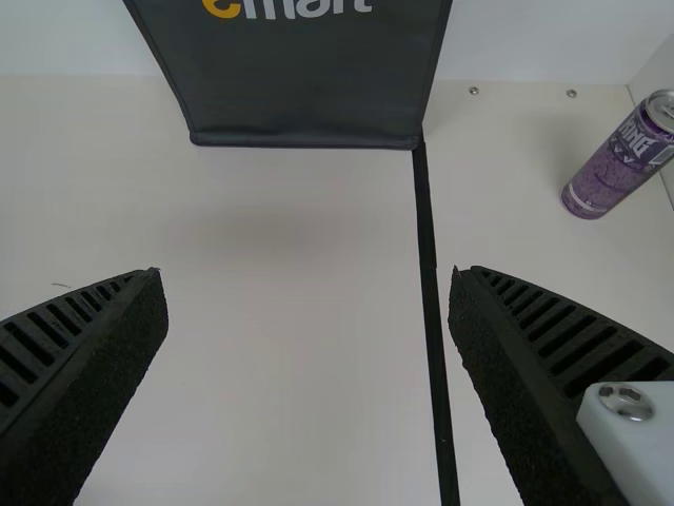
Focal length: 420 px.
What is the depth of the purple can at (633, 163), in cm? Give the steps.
True size ≈ 5.6 cm
Opposite edges: (609, 138), (648, 178)
Apparent size = √((648 − 609)² + (178 − 138)²) = 56 px
Distance = focal length × true size ÷ apparent size = 420 × 5.6 ÷ 56 = 42.0 cm
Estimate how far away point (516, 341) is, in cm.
8.2
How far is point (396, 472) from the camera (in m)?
0.383
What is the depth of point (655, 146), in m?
0.377
